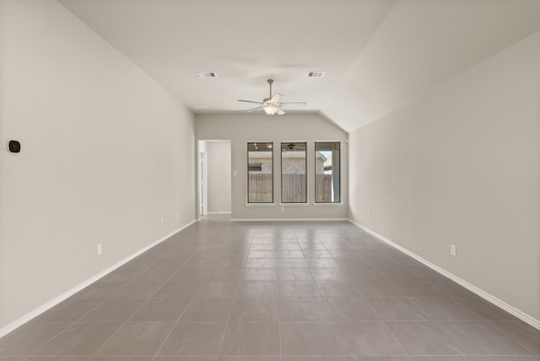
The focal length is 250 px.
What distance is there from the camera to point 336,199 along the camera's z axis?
7.29 metres

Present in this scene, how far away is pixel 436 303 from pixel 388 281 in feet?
1.89

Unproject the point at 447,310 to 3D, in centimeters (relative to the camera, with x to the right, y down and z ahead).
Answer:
(166, 122, 231)

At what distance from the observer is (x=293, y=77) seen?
447cm

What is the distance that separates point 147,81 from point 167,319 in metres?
3.85

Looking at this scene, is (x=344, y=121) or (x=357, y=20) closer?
(x=357, y=20)

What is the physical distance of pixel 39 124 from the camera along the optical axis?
2293 millimetres

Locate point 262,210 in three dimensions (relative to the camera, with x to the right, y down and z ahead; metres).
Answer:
(-0.21, 0.87, 7.27)

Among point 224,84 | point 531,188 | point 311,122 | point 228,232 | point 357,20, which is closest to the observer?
point 531,188

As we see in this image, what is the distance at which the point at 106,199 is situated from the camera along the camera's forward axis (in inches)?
126

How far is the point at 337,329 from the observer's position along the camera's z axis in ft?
6.68

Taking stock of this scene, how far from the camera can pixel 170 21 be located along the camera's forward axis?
9.35 ft

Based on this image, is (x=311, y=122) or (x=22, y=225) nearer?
(x=22, y=225)

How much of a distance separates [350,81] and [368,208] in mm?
2812

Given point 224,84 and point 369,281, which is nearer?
point 369,281

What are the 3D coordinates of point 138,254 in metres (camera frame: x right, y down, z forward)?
(-2.12, 1.18, 3.97)

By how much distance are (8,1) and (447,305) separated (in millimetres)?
4737

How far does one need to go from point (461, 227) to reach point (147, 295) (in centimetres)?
360

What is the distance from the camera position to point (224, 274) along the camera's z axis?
320 cm

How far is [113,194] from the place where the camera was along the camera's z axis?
3.34m

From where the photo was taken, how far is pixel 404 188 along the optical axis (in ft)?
13.4

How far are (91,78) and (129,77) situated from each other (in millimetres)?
872

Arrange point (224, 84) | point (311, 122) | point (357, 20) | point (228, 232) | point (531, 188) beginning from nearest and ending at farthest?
point (531, 188), point (357, 20), point (224, 84), point (228, 232), point (311, 122)
